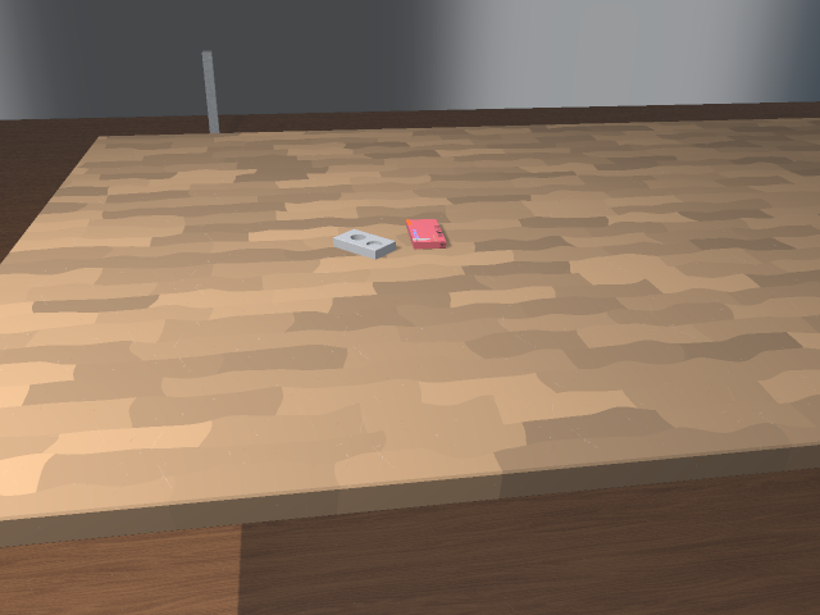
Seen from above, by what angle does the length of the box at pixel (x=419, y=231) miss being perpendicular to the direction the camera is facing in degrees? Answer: 83
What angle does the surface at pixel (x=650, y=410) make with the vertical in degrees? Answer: 90
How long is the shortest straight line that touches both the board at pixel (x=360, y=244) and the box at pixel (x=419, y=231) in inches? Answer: 1
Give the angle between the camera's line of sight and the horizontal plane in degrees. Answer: 26
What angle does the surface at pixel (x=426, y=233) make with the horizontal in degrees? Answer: 0
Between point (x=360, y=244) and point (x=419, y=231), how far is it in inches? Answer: 4
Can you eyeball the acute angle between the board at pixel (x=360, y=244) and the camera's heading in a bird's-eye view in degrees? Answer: 53
